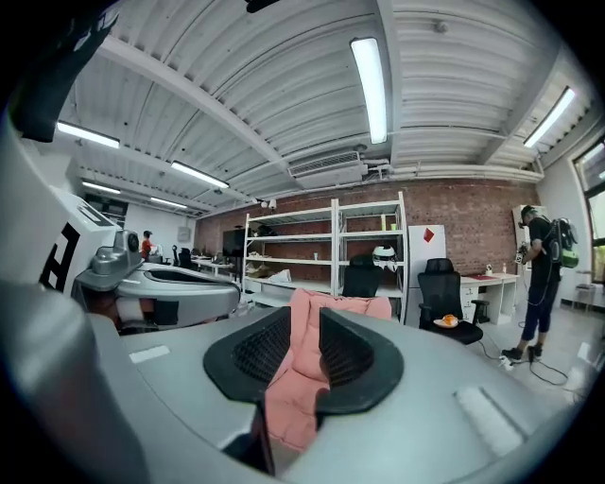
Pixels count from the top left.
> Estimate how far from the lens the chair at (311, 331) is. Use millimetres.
Around 797 millimetres.
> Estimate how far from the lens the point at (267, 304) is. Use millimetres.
Around 2508 millimetres.
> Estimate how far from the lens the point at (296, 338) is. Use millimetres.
Around 755 millimetres.
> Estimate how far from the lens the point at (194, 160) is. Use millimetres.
Around 2209 millimetres.
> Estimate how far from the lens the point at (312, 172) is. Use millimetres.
Around 2474 millimetres.
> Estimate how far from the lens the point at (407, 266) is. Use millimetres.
Around 1642 millimetres.
